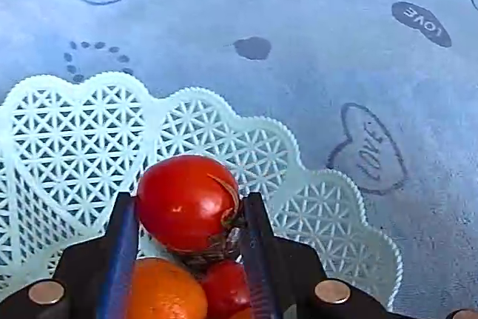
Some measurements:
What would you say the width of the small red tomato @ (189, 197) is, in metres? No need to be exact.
0.03 metres.
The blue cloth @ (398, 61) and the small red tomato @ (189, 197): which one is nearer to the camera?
The small red tomato.
